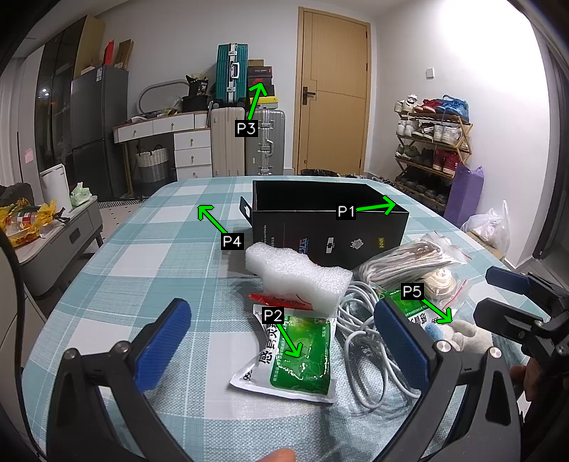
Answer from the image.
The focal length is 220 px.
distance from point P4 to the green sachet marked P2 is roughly 346 mm
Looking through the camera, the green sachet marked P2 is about 132 mm away.
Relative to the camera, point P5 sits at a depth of 164 mm.
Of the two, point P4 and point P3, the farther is point P3.
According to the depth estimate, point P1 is 246 mm from the camera.
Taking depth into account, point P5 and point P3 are 2114 mm apart.
